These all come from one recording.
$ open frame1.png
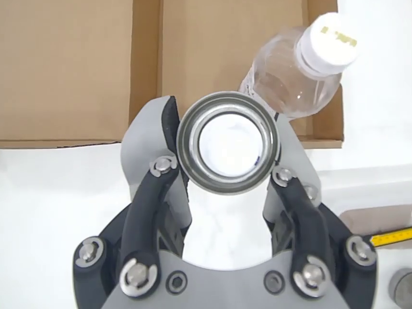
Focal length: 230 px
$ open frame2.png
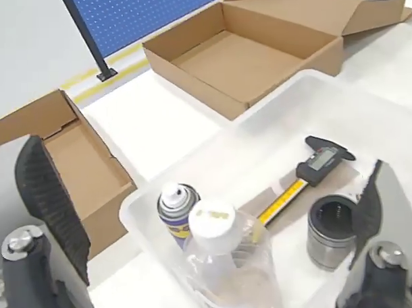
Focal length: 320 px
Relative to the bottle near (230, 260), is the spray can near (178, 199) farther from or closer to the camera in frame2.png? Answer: Farther
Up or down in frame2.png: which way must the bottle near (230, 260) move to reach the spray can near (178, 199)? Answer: Up
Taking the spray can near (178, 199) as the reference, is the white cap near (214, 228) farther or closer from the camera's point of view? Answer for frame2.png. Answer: Closer
